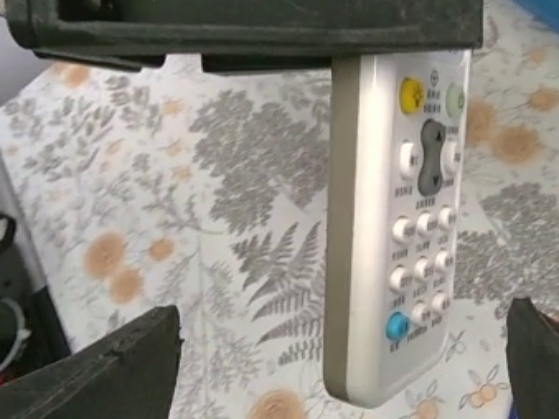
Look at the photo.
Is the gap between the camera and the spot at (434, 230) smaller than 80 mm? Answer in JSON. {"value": false}
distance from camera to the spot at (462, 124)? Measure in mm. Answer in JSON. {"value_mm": 163}
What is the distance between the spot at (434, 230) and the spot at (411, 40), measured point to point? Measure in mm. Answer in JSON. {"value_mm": 51}
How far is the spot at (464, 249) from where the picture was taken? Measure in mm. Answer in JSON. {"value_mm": 403}
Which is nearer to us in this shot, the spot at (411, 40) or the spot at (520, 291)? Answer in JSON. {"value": "spot at (411, 40)"}
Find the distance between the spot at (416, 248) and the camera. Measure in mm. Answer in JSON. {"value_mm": 152}
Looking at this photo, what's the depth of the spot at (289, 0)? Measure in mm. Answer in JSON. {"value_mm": 126}
